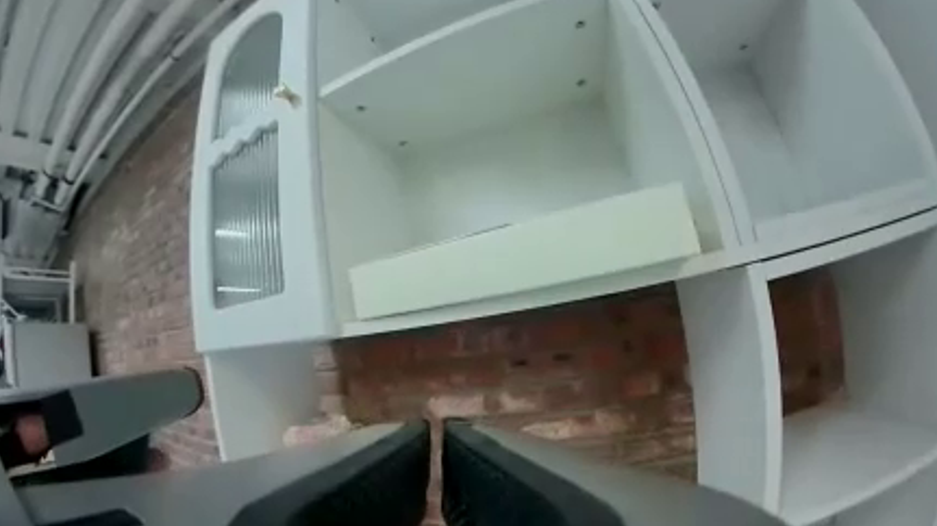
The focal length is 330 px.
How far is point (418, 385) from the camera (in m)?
0.63
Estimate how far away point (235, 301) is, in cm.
42.3
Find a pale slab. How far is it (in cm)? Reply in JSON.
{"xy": [525, 255], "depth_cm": 27.2}
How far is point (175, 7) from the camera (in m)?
0.90
